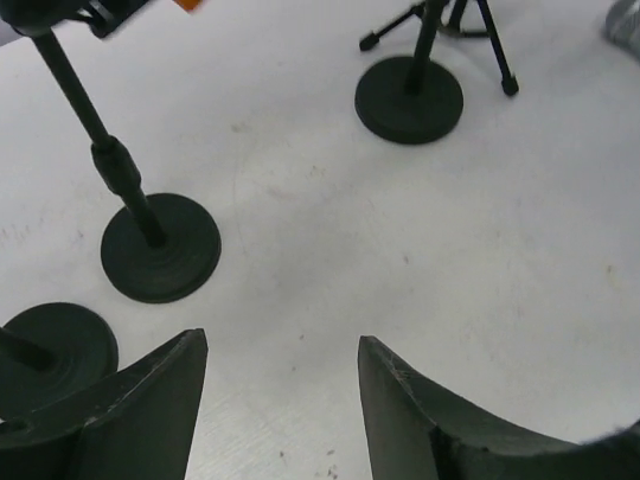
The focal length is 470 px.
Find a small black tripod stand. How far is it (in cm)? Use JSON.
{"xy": [56, 349], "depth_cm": 38.4}
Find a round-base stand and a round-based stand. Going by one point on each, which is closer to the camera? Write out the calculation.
Round-base stand: at (401, 117), depth ≈ 47.7 cm
Round-based stand: at (153, 275), depth ≈ 41.1 cm
Comparison: 41.1 < 47.7
Closer: round-based stand
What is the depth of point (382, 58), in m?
0.527
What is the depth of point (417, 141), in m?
0.479
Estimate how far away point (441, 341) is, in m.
0.405
